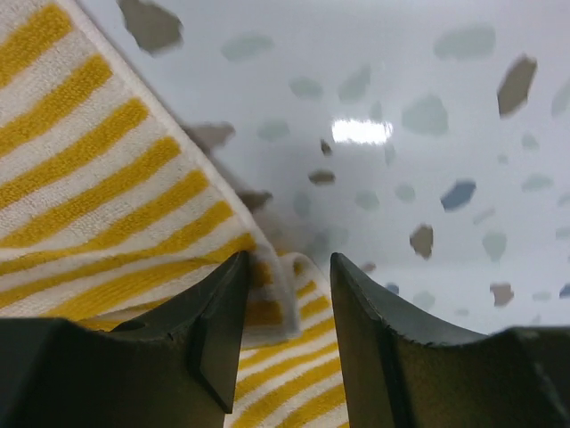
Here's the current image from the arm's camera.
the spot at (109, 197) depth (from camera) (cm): 13.3
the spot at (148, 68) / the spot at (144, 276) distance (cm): 8.3
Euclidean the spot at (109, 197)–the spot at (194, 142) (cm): 3.9
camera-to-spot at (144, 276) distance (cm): 14.8
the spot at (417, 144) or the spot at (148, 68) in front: spot at (148, 68)
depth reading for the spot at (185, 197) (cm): 13.7
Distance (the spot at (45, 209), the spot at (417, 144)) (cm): 14.5
